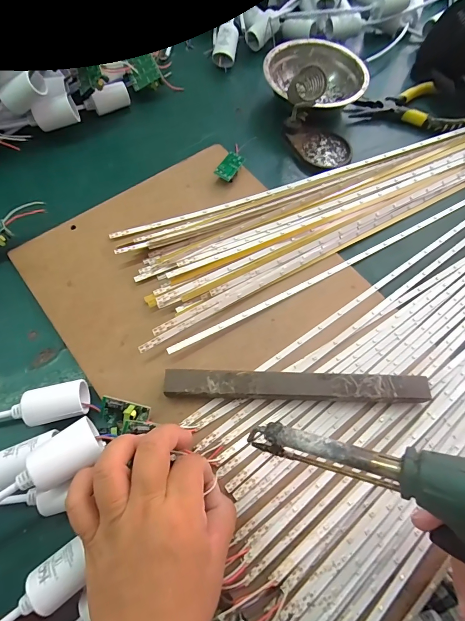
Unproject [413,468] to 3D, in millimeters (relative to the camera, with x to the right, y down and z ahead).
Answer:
(96, 84, 179)

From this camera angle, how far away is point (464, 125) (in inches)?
16.33

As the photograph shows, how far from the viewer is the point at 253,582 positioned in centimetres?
23.5

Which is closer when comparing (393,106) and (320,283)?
(320,283)

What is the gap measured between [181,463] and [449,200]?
0.398 metres

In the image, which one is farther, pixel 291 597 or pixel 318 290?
pixel 318 290

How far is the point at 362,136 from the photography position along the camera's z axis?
0.420 meters

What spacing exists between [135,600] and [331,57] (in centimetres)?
56.7

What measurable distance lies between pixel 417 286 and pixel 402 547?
22.4 centimetres

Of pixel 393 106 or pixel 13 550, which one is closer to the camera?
pixel 13 550

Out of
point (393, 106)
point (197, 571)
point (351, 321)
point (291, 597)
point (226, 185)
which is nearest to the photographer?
point (197, 571)

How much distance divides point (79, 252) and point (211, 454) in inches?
8.99

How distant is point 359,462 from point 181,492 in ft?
0.357

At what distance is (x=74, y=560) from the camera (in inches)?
8.51

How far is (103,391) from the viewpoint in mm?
281

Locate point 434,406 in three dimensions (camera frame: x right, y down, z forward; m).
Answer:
(0.173, 0.082, 0.289)

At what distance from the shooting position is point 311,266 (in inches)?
13.46

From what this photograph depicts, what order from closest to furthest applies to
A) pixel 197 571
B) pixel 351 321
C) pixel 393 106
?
pixel 197 571
pixel 351 321
pixel 393 106

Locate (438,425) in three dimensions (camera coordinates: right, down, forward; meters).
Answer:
(0.173, 0.096, 0.284)

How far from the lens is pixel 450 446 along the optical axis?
0.915 ft

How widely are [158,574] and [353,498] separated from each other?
0.494 feet

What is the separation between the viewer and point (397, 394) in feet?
0.910

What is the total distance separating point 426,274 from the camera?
1.121 feet
